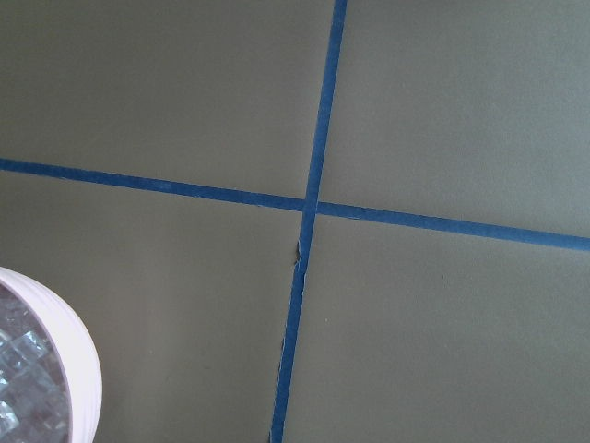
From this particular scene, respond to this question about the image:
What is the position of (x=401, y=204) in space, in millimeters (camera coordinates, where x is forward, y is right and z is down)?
(335, 83, -12)

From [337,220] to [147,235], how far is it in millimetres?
156

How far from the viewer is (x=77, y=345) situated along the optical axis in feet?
0.906

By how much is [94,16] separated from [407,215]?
0.313 m

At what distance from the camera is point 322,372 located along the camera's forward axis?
333 millimetres

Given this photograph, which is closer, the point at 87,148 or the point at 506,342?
the point at 506,342

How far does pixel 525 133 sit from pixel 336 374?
0.238 m

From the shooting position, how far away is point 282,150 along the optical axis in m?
0.345

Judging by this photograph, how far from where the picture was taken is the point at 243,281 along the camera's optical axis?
0.342m

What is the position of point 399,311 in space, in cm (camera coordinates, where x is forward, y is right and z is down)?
(33.1, 8.0, 7.1)

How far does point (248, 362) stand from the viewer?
1.110ft

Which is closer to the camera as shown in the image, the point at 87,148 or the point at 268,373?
the point at 268,373

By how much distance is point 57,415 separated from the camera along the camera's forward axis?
11.17 inches

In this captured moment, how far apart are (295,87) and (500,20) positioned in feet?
0.555

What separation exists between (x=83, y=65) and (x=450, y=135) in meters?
0.311

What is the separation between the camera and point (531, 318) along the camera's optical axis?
322mm

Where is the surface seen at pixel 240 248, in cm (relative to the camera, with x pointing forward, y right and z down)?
(34.4, -4.5, 2.3)

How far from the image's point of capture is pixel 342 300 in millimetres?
335

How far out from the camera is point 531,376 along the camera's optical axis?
320 mm

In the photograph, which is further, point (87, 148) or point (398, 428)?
point (87, 148)

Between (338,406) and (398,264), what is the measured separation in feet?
0.392
